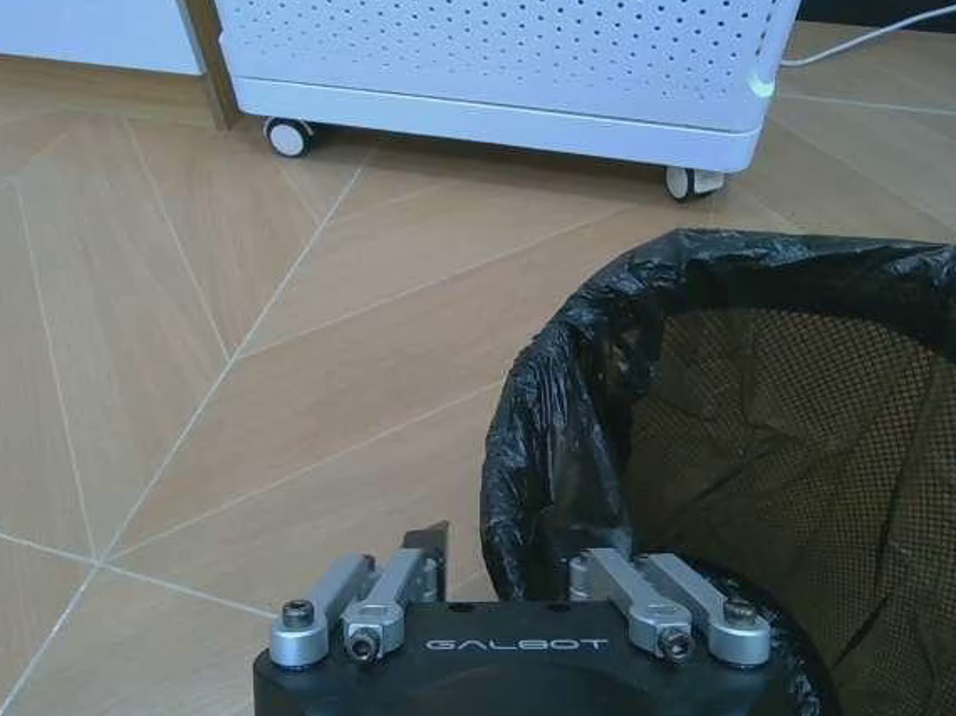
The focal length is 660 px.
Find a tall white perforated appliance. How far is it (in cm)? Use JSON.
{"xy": [651, 72], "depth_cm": 59.5}
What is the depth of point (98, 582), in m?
0.463
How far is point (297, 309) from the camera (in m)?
0.629
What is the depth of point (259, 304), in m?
0.636
